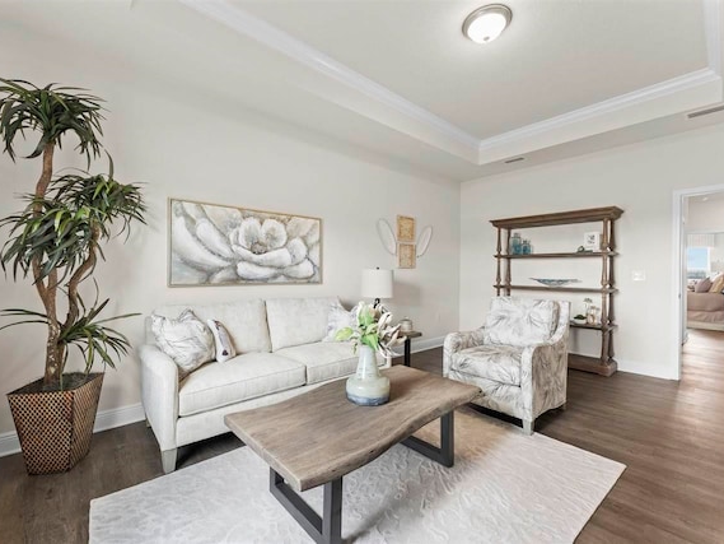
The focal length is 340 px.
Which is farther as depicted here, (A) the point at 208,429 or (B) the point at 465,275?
(B) the point at 465,275

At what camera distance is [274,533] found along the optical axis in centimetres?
153

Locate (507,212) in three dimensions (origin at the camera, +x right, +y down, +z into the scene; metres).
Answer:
(2.17, -0.90, 5.24)

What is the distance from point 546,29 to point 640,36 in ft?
2.42

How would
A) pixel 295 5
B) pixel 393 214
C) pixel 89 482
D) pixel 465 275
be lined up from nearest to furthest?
pixel 89 482 < pixel 295 5 < pixel 393 214 < pixel 465 275

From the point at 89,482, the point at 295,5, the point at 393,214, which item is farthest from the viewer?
the point at 393,214

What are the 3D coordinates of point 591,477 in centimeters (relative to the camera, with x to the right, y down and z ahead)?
(131, 117, 201)

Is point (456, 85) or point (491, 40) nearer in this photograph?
point (491, 40)

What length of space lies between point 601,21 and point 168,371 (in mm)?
3651

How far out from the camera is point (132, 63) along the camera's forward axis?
243 centimetres

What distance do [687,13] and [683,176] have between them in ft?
6.98

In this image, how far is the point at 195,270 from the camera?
2915 millimetres

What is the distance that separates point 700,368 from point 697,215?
418 cm

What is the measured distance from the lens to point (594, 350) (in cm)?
448

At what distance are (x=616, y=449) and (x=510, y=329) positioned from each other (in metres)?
1.11

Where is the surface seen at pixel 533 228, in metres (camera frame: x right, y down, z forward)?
(2.46, -0.62, 5.02)

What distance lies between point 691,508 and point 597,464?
42 centimetres

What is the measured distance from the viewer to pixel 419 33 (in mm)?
2537

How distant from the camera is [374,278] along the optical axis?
3.80 m

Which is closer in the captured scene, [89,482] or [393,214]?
[89,482]

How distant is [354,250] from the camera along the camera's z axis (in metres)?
4.22

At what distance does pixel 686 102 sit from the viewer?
128 inches

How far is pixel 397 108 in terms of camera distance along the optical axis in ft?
11.6
